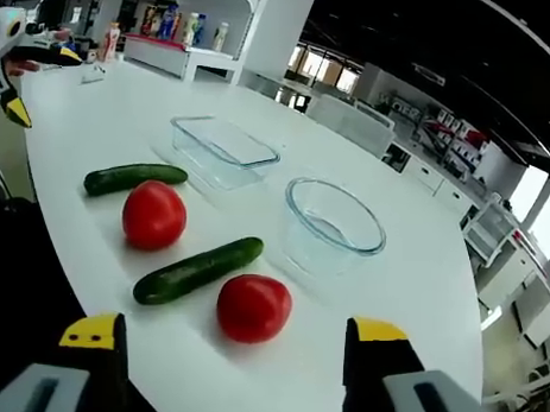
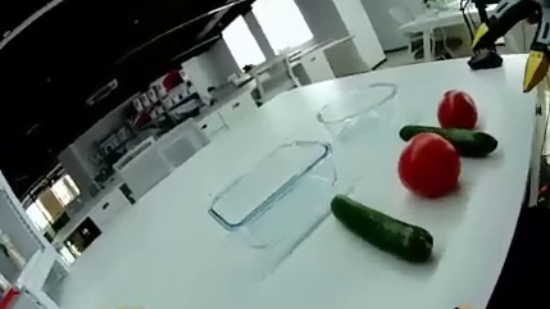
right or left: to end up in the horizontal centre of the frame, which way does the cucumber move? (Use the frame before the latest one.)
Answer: right
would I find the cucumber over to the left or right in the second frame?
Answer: right
